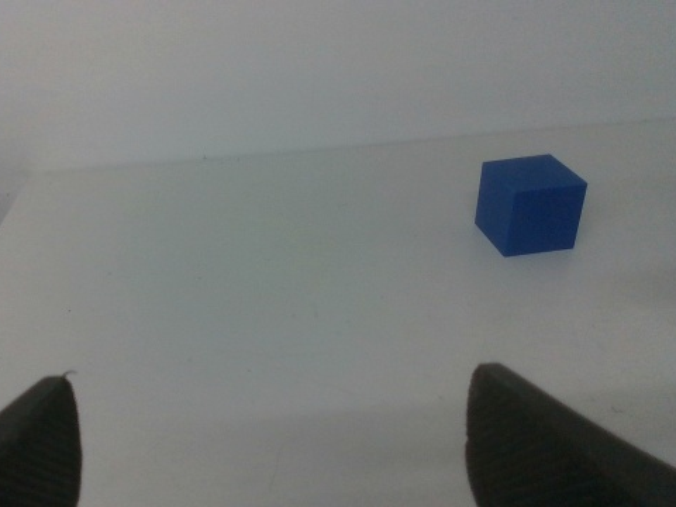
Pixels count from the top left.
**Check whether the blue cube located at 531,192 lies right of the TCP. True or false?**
True

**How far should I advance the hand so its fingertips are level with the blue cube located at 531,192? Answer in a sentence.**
The approach depth from the fingertips to the blue cube located at 531,192 is about 0.294 m.

